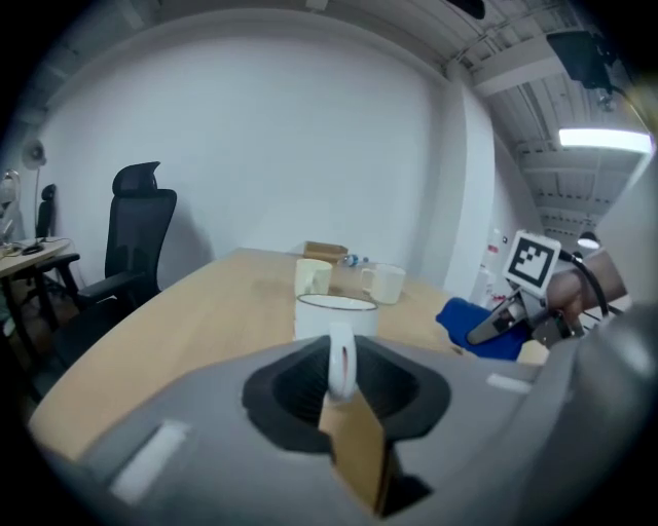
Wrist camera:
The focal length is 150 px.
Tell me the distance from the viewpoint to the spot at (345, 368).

0.091 meters.

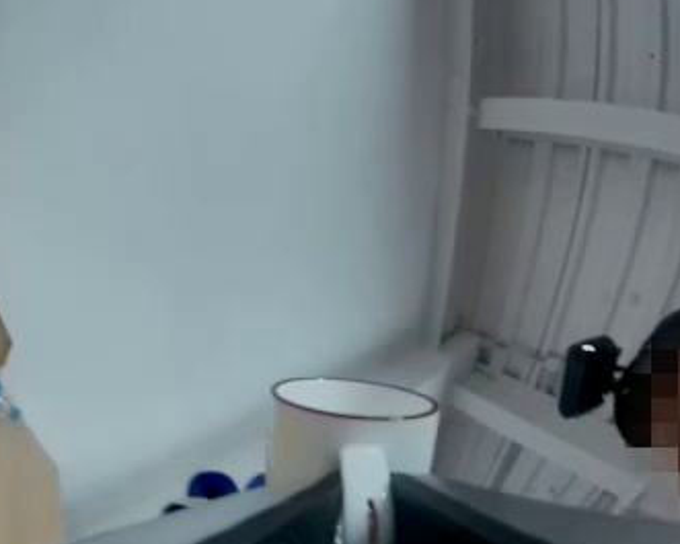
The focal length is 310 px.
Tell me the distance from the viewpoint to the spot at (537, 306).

1.605 meters.

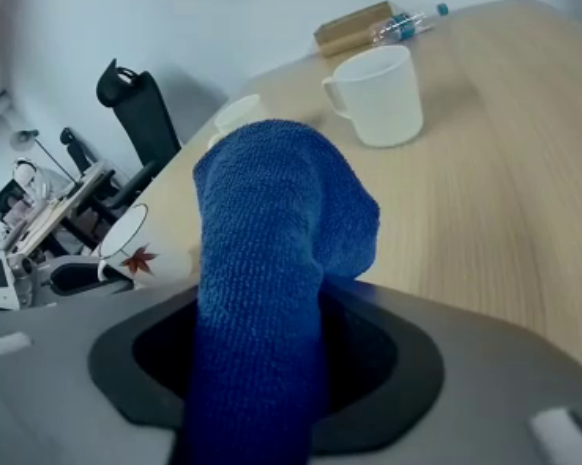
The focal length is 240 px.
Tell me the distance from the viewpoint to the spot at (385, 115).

0.229 meters.

